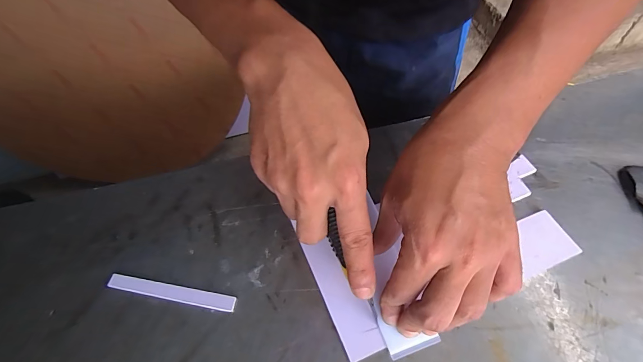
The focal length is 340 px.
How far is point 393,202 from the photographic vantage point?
223 mm

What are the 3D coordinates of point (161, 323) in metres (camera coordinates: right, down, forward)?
(-0.125, 0.111, 0.263)

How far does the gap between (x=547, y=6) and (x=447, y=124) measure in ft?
0.315

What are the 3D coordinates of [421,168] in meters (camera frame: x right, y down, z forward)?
(0.063, -0.008, 0.211)

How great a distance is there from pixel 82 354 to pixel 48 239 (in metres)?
0.115

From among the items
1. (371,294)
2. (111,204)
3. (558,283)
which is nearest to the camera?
(371,294)

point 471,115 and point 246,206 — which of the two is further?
point 246,206

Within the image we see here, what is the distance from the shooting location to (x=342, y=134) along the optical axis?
0.208 meters

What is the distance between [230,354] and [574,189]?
0.327 metres

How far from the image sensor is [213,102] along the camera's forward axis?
43.24 inches

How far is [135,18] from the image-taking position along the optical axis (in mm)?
928

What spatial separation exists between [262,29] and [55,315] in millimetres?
277

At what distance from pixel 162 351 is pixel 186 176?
0.155m

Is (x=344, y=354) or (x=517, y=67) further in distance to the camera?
(x=344, y=354)

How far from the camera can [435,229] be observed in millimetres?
197

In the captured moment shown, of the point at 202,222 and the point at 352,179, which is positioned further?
the point at 202,222

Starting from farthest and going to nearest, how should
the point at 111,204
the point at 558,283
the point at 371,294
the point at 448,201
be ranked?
the point at 111,204, the point at 558,283, the point at 371,294, the point at 448,201

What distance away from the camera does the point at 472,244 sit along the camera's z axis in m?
0.195

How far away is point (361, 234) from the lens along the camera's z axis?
0.223m

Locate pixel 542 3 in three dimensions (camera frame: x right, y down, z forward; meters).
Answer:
(0.138, -0.111, 0.211)

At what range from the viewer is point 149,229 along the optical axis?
0.308 meters

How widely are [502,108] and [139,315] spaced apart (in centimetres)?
30.3

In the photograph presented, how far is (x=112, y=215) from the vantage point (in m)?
0.315
